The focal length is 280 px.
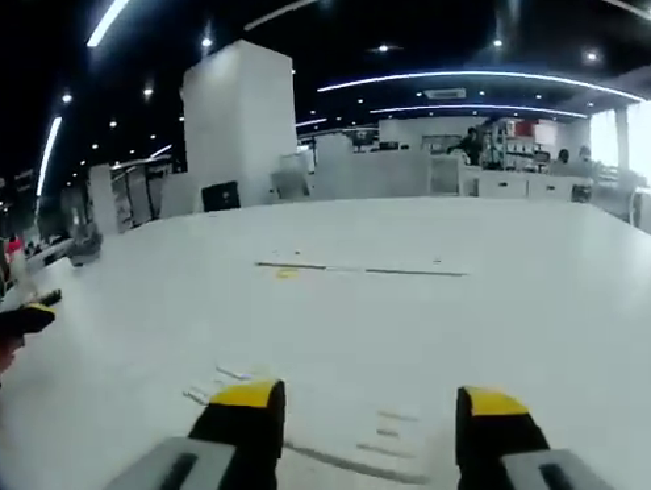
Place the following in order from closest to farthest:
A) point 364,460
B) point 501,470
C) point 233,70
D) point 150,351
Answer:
point 501,470, point 364,460, point 150,351, point 233,70

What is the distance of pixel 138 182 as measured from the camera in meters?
3.667

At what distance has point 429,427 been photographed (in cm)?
10.1

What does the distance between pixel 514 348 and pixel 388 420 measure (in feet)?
0.299

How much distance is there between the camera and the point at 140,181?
3677mm

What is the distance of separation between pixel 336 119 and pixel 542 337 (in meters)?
5.069

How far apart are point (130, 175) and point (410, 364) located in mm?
4807

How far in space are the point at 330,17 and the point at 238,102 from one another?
1.511 metres

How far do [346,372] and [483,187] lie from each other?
1.941 metres

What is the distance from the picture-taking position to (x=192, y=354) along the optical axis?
179 mm

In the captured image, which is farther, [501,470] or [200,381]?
[200,381]

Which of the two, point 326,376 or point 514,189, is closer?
point 326,376

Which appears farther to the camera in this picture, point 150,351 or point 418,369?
point 150,351

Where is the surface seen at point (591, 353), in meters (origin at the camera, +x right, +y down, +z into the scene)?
(0.160, 0.067, 0.101)

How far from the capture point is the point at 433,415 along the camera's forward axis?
0.107 meters

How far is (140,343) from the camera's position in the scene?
0.196 meters

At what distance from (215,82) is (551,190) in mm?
3012

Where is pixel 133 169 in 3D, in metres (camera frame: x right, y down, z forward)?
(-3.116, -1.202, 3.551)

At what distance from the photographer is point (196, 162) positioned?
2.555m

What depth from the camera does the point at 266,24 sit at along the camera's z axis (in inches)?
92.77

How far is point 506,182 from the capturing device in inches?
62.54

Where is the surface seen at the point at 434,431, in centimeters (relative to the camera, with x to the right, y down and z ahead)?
(4.7, 8.5, 9.8)

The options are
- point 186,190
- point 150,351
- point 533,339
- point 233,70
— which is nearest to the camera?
point 533,339
